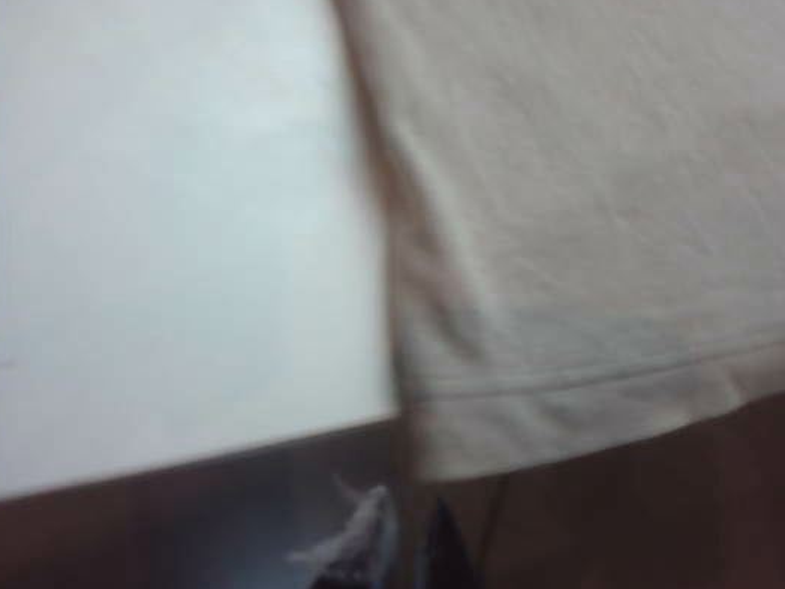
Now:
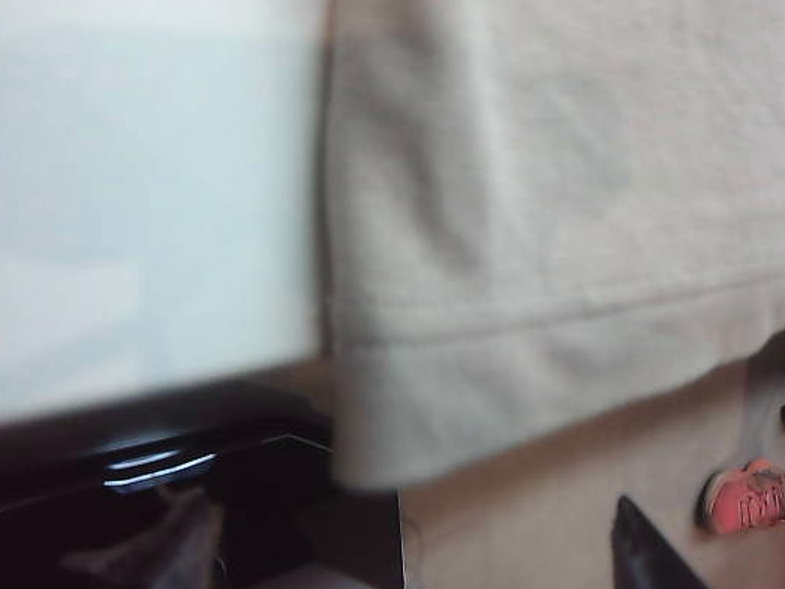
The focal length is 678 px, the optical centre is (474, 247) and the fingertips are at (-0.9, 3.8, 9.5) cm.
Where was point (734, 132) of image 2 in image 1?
[663, 264]
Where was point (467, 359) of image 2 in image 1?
[484, 408]
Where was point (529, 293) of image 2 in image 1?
[520, 371]
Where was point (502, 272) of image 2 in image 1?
[499, 359]
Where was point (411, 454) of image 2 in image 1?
[455, 462]
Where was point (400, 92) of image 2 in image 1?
[425, 271]
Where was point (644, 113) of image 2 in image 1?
[586, 262]
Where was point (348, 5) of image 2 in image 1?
[396, 238]
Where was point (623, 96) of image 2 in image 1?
[568, 255]
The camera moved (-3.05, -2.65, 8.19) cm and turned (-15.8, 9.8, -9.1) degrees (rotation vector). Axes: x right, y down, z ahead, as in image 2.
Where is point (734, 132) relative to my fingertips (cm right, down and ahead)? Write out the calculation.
Match in image 1: (663, 264)
Lens distortion: small
Without the rotation = (663, 264) rotated by (15.8, -9.8, 9.1) degrees = (556, 97)
Parallax in x = 556 − 734 = -178 px
Pixels from centre = 556 − 474 = 82 px
Depth = (focal length × move right − pixels from centre × move ahead) ÷ parallax = (678 × (-3.05) − 82 × 8.19) ÷ (-178) = (-2067.9 − 671.58) ÷ (-178) = -2739.48 ÷ (-178) = 15.4 cm
Right of the camera = (x − centre x) × depth ÷ focal length = (734 − 474) × 15.4 ÷ 678 = 5.9 cm
Down from the camera = (y − centre y) × depth ÷ focal length = (132 − 247) × 15.4 ÷ 678 = -2.6 cm
Offset = (right, down, depth) − fingertips = (5.9, -2.6, 15.4) − (-0.9, 3.8, 9.5) = (6.8, -6.4, 5.9) cm
If I closed now, would that point be between the fingertips? no
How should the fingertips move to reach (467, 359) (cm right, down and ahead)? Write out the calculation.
Match in image 1: (484, 408)
Lens distortion: small
Without the rotation = (484, 408) rotated by (15.8, -9.8, 9.1) degrees = (358, 210)
Parallax in y = 210 − 359 = -149 px
Pixels from centre = 210 − 247 = -37 px
Depth = (focal length × move down − pixels from centre × move ahead) ÷ parallax = (678 × (-2.65) − (-37) × 8.19) ÷ (-149) = (-1796.7 − (-303.03)) ÷ (-149) = -1493.67 ÷ (-149) = 10.0 cm
Right of the camera = (x − centre x) × depth ÷ focal length = (467 − 474) × 10.0 ÷ 678 = -0.1 cm
Down from the camera = (y − centre y) × depth ÷ focal length = (359 − 247) × 10.0 ÷ 678 = 1.7 cm
Offset = (right, down, depth) − fingertips = (-0.1, 1.7, 10.0) − (-0.9, 3.8, 9.5) = (0.8, -2.1, 0.5) cm
If I closed now, would that point be between the fingertips? no
